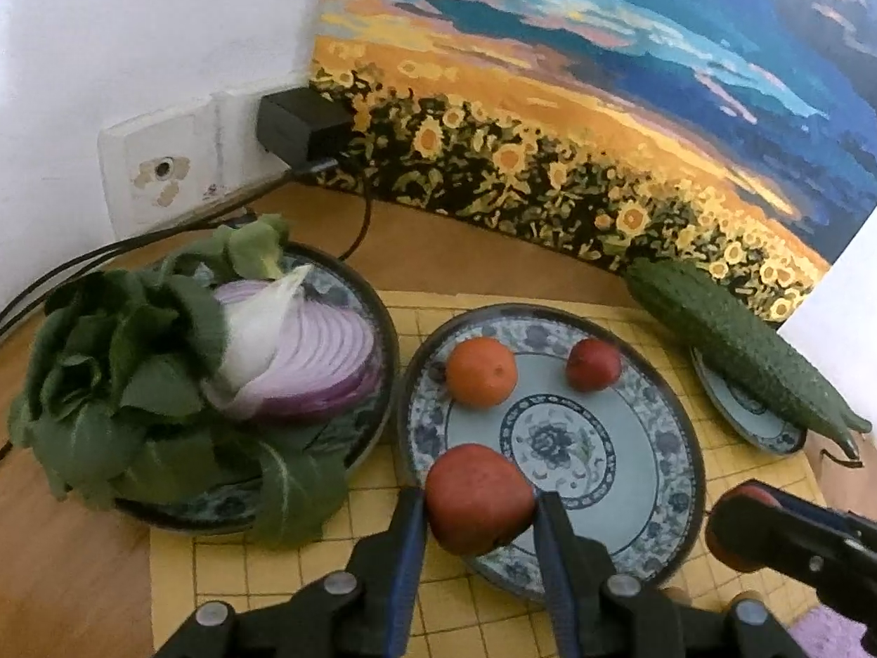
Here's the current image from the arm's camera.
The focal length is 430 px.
Prompt: Putting the red fruit at pixel (478, 499) and the purple onion in a lunchbox without changing their sideways order in the image, on which side does the purple onion end up: right or left?
Response: left

Prompt: Quick one: tapping the purple onion to move it nearer the red fruit at pixel (478, 499). right or left side, as seen in the image?
Response: left

